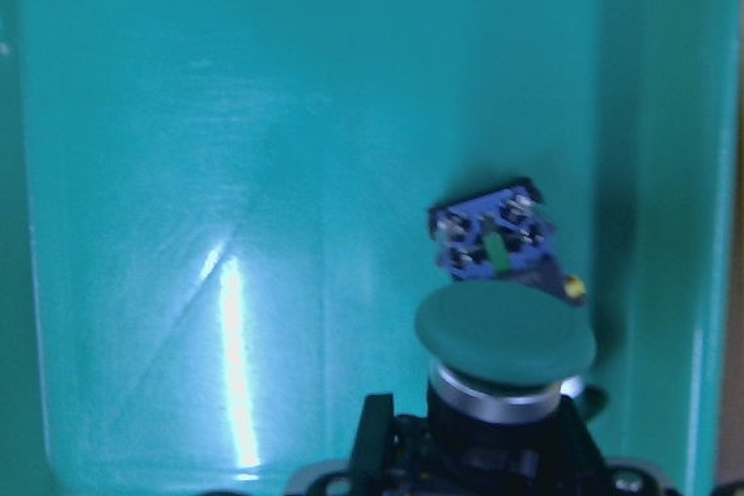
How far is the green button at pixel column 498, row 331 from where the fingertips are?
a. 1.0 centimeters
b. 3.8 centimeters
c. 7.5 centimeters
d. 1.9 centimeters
b. 3.8 centimeters
